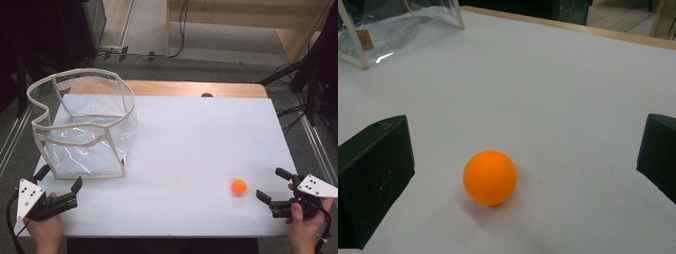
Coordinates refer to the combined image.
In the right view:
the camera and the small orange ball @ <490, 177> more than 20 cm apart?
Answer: No.
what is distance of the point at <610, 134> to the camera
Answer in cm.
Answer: About 22.4 cm.
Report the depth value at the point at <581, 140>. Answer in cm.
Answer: About 22.2 cm.
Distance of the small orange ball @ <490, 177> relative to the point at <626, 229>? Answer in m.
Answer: About 0.099 m.
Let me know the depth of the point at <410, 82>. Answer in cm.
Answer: About 33.8 cm.
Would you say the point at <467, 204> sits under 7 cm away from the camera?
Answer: No.
